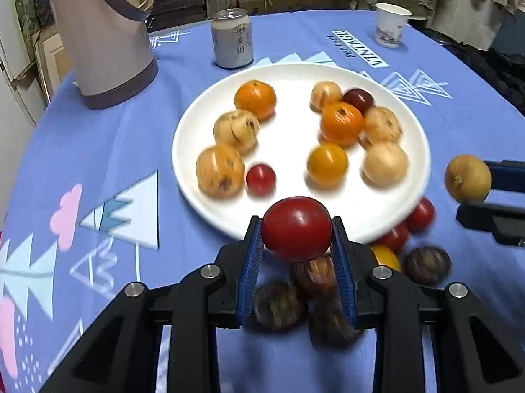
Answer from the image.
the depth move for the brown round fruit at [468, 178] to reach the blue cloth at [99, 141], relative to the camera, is farther
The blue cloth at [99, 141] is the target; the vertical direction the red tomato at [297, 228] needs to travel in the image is up.
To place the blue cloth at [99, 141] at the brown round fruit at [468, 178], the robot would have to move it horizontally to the right in the image.
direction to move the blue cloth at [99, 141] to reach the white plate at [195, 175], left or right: right
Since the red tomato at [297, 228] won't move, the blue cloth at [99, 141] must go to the right in the image to meet it.
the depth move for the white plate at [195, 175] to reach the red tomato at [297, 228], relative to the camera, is closer
